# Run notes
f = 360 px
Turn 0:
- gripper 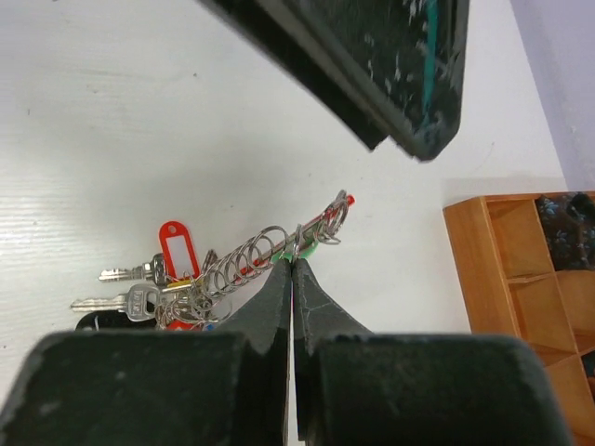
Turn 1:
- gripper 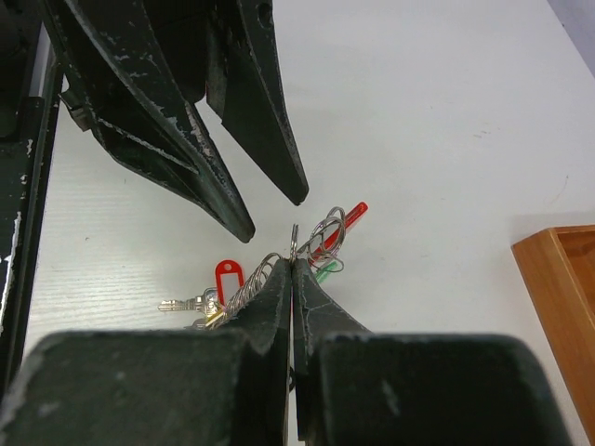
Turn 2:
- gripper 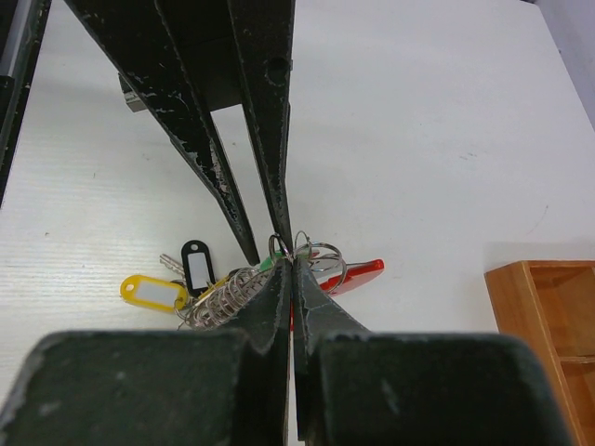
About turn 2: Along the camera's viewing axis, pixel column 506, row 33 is 55.4 cm out.
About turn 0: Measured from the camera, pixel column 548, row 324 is 38.4 cm away.
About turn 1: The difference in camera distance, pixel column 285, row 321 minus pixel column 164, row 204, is -22.4 cm.
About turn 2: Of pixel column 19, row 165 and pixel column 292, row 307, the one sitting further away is pixel column 19, row 165.
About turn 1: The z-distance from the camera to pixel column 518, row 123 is 45.5 cm.
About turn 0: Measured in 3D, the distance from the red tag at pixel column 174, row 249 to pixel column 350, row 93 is 21.2 cm.
